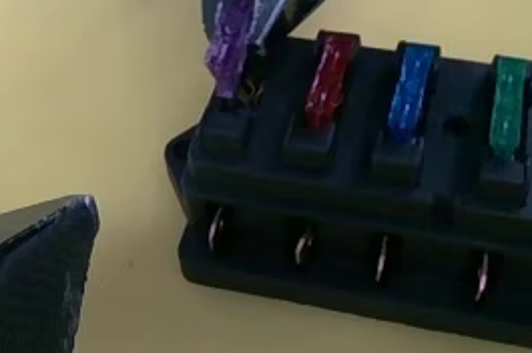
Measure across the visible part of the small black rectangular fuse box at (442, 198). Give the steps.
Real span ≈ 4.9 cm
Endpoints: (419, 326), (468, 62)
Span in the image = sqrt((468 - 419)^2 + (326 - 62)^2) = 269 px
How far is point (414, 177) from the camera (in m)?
0.131
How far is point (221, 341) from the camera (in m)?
0.146
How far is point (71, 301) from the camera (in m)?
0.094
